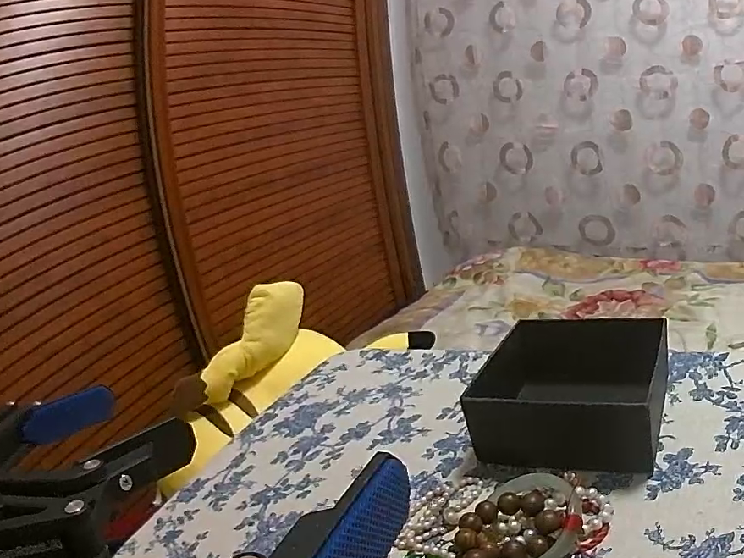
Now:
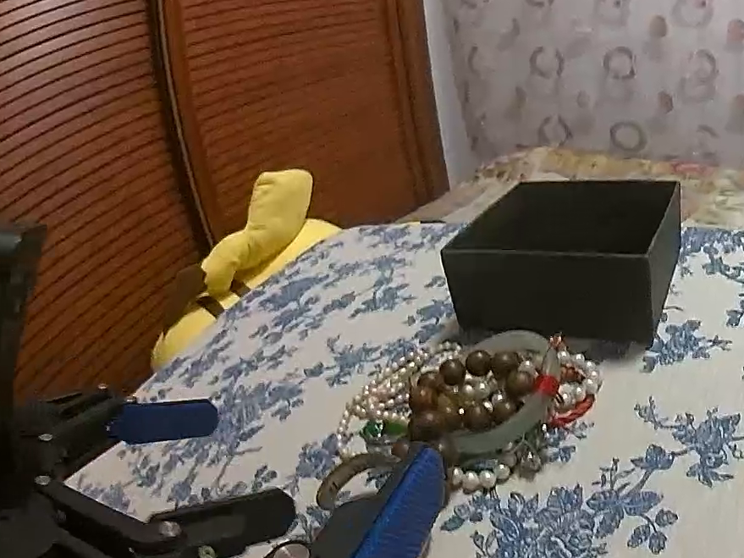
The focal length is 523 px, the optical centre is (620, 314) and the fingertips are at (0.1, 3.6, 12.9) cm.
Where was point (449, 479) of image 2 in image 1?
out of view
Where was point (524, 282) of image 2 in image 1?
[538, 426]
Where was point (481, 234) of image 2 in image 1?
[490, 377]
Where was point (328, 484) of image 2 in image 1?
out of view
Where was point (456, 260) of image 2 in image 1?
[474, 407]
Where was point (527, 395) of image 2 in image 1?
[556, 532]
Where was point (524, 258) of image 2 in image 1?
[538, 407]
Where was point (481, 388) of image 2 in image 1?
[513, 525]
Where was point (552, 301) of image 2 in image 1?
[563, 440]
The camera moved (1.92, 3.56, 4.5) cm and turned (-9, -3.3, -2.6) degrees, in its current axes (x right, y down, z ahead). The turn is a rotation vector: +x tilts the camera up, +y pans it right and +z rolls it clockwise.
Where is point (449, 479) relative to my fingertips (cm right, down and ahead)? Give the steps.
Same point in image 1: out of view, so can't triangulate
Depth ≈ 21.4 cm
Right of the camera ≈ -7.5 cm
Down from the camera ≈ 7.3 cm
Offset = (right, down, depth) - fingertips = (-7.5, 7.3, 21.4) - (0.1, 3.6, 12.9) = (-7.6, 3.7, 8.5) cm
Would closing now pinch that exact spot? no
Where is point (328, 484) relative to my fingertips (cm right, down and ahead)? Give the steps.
Same point in image 1: out of view, so can't triangulate
Depth ≈ 20.9 cm
Right of the camera ≈ -13.8 cm
Down from the camera ≈ 8.0 cm
Offset = (right, down, depth) - fingertips = (-13.8, 8.0, 20.9) - (0.1, 3.6, 12.9) = (-13.9, 4.4, 8.0) cm
Would closing now pinch that exact spot? no
